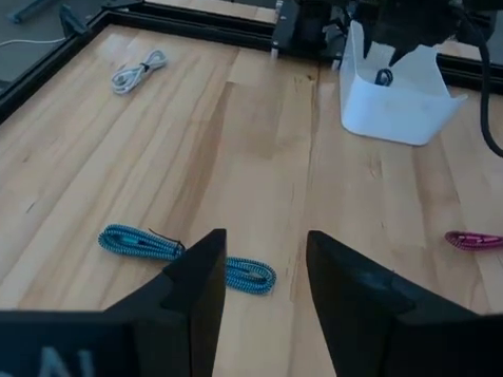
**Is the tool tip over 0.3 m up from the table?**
No

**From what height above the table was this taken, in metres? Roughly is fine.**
0.29 m

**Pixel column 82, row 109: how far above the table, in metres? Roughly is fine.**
0.00 m

